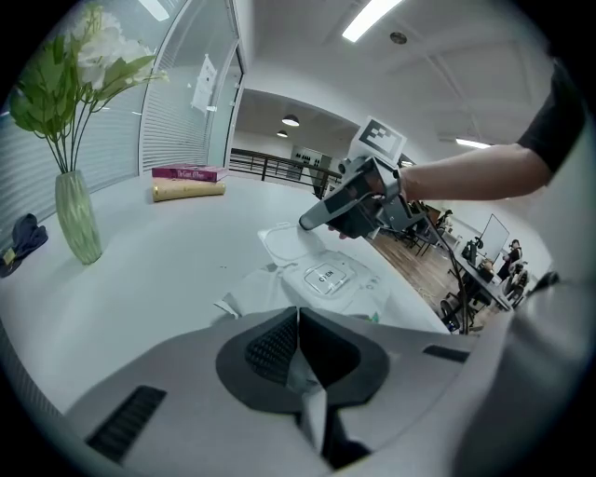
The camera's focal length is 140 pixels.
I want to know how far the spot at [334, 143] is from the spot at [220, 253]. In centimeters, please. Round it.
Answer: It comes to 452 cm.
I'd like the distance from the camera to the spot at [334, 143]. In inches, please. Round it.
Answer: I'd estimate 140 in.
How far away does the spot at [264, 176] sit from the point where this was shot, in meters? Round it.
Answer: The spot at [264, 176] sits about 2.75 m away.
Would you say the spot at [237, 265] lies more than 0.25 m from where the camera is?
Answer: no
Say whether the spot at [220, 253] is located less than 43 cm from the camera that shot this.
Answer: yes
